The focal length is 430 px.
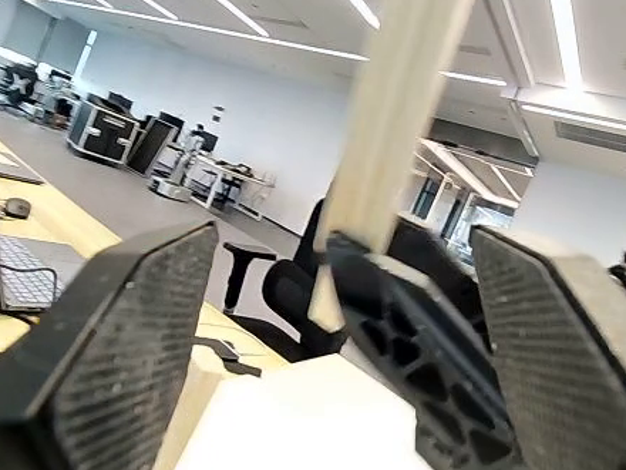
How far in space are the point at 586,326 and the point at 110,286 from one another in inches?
2.66

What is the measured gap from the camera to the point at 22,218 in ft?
3.877

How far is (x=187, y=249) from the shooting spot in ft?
0.283

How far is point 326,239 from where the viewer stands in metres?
0.128

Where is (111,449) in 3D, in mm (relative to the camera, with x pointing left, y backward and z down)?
(26, -60, 28)

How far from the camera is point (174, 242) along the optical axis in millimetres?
83

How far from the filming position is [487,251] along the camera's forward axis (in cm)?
8.5

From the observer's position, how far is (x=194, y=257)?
0.291 ft

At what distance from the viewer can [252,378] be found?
0.808 metres

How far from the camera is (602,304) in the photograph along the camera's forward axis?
59 mm

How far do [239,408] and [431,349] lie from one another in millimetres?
660

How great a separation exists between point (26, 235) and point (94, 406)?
1.200 m

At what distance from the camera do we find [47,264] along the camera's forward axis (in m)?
0.952

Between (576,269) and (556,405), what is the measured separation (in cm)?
2.1

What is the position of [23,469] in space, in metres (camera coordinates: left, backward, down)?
(0.030, -0.048, 0.024)

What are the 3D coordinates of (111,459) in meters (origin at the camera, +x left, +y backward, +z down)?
(0.026, -0.060, 0.030)

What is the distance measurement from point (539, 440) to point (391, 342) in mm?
52
